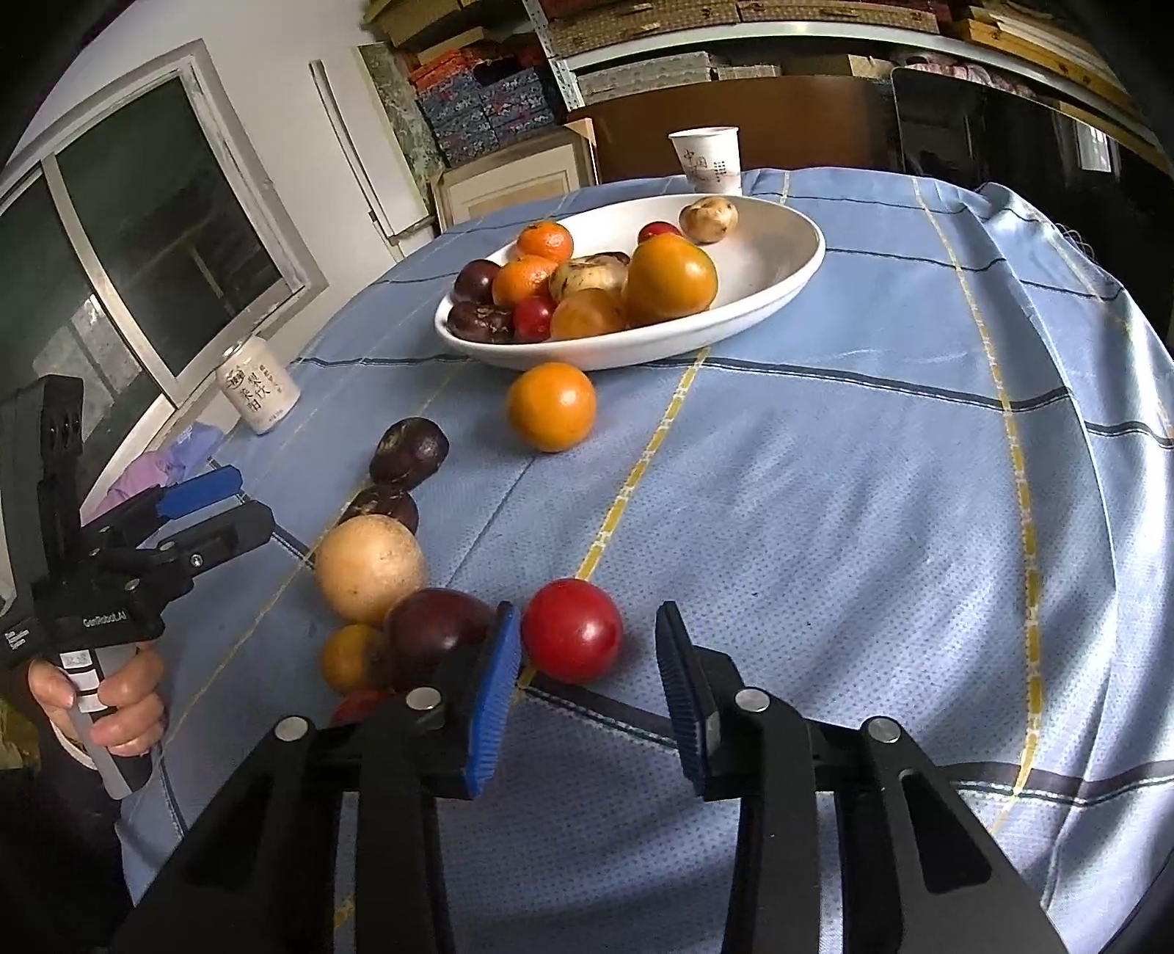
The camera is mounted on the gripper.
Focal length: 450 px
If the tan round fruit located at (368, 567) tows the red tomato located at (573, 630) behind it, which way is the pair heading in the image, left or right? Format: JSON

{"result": "left"}

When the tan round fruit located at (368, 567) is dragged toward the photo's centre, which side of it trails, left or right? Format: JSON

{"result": "left"}

